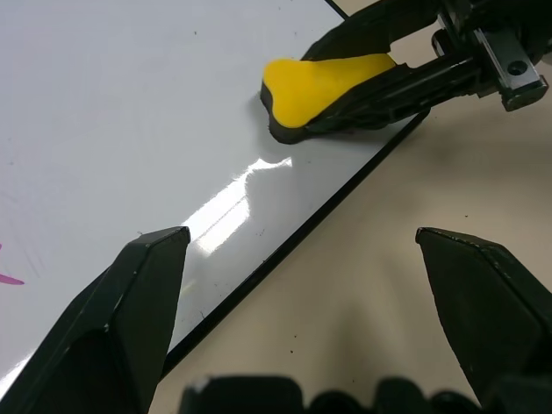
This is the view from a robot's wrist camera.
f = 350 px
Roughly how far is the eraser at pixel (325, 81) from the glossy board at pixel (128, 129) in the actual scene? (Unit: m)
0.093
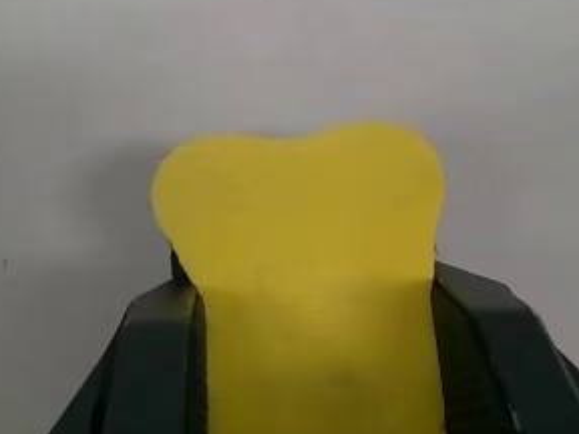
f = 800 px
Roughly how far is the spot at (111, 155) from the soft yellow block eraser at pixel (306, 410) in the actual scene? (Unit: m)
0.060
